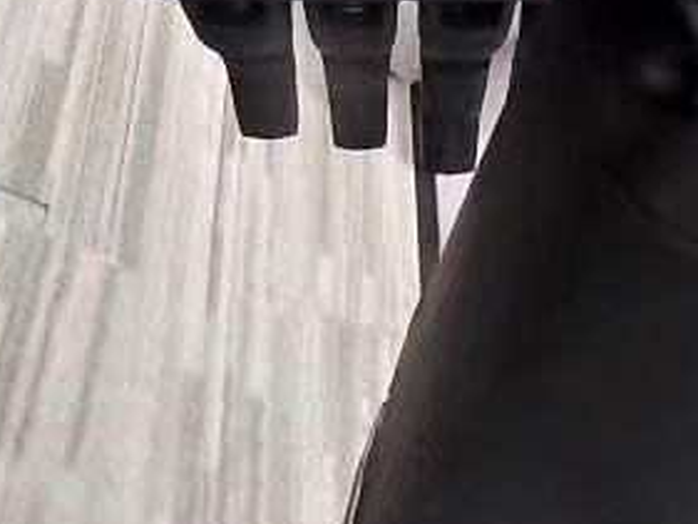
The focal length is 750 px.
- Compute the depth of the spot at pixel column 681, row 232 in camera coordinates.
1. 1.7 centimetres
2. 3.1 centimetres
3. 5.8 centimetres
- 3
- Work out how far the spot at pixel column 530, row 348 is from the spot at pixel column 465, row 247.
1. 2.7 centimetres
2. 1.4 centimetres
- 2
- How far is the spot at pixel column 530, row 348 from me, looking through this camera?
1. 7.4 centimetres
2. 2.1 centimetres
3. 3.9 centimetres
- 1
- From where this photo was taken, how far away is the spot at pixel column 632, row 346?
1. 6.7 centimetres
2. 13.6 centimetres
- 1
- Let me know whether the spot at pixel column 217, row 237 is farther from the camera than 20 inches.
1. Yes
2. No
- 1
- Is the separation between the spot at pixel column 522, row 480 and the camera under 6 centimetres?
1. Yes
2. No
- 2
